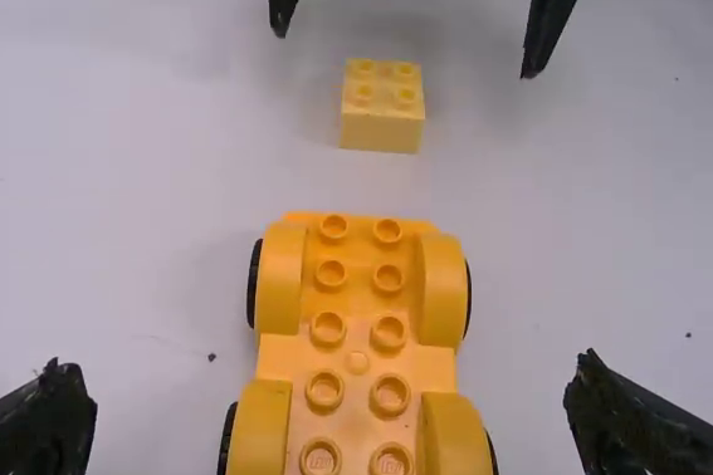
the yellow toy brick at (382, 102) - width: 0.032 m.
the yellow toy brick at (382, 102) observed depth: 0.192 m.
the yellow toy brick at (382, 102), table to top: 0.020 m.
